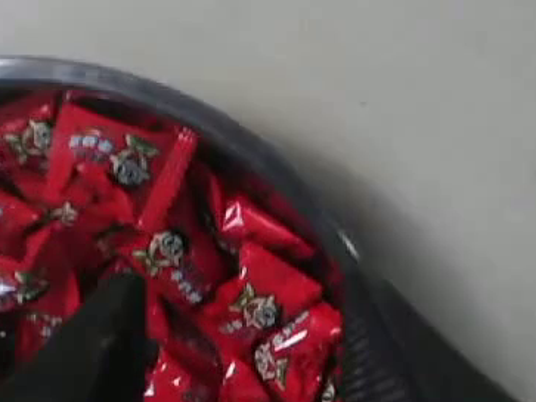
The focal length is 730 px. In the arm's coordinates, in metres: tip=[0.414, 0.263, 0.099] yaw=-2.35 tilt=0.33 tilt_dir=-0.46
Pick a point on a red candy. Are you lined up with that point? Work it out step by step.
Red candy: at (291, 356)
Where the gripper would land: (275, 226)
Offset right in the picture ≈ 0.005 m
Offset up in the picture ≈ -0.040 m
Picture right, in the arm's axes = (cos(yaw), sin(yaw)) = (cos(-2.35), sin(-2.35)) = (-0.703, -0.711)
Picture up, in the arm's axes = (-sin(yaw), cos(yaw)) = (0.711, -0.703)
Move = offset right * picture right + offset up * picture up = 0.005 * (-0.703, -0.711) + (-0.040) * (0.711, -0.703) = (-0.032, 0.025) m
New position = tip + move = (0.414, 0.263) + (-0.032, 0.025) = (0.382, 0.288) m
Length of the move = sqrt((-0.032)^2 + 0.025^2) = 0.041 m
Lined up (within 0.02 m)? 0.041 >= 0.02, so no
